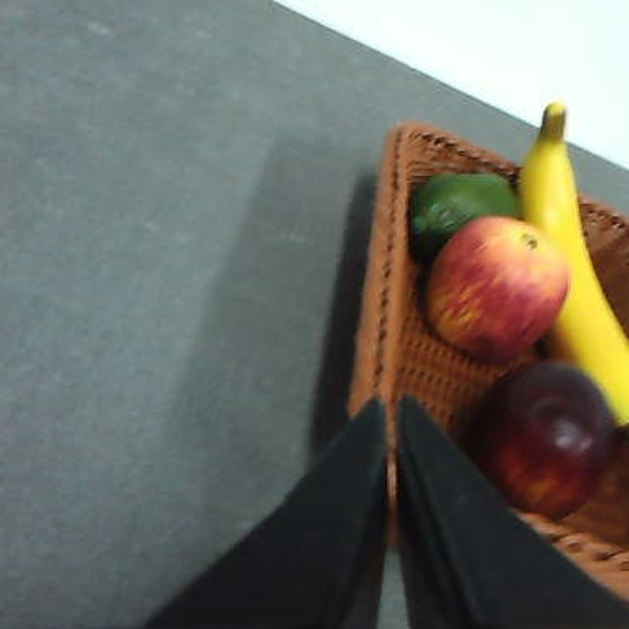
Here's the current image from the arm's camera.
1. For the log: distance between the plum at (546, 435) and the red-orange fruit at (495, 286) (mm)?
85 mm
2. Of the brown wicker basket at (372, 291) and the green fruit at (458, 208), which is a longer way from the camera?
the green fruit
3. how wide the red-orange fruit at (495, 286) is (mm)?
67 mm
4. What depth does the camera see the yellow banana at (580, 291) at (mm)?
420 mm
